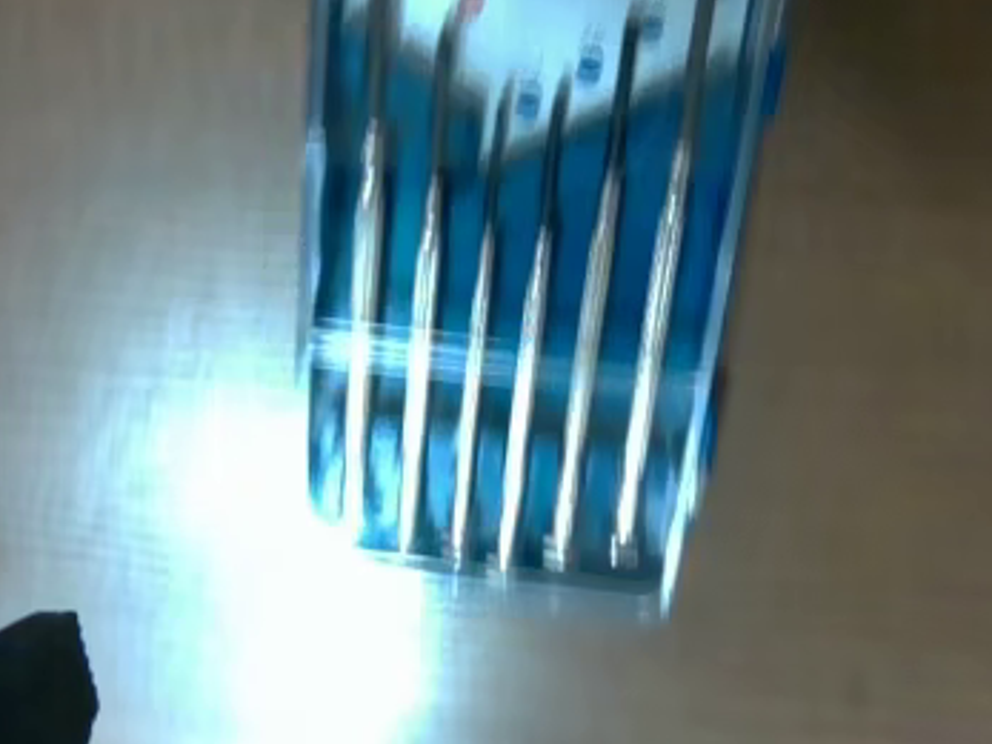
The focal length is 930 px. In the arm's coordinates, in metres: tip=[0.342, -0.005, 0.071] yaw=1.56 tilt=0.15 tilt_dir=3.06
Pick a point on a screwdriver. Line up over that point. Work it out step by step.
Screwdriver: at (653, 350)
Where the gripper would land: (523, 428)
Gap right in the picture ≈ 0.023 m
Gap up in the picture ≈ 0.014 m
Picture right, in the arm's axes = (cos(yaw), sin(yaw)) = (cos(1.56), sin(1.56)) = (0.011, 1.000)
Picture up, in the arm's axes = (-sin(yaw), cos(yaw)) = (-1.000, 0.011)
Move = gap right × picture right + gap up × picture up = 0.023 × (0.011, 1.000) + 0.014 × (-1.000, 0.011) = (-0.014, 0.023) m
Goal = tip + move = (0.342, -0.005) + (-0.014, 0.023) = (0.328, 0.018) m
Length of the move = √((-0.014)² + 0.023²) = 0.027 m
Lined up before moving (within 0.02 m)? 0.027 ≥ 0.02, so no
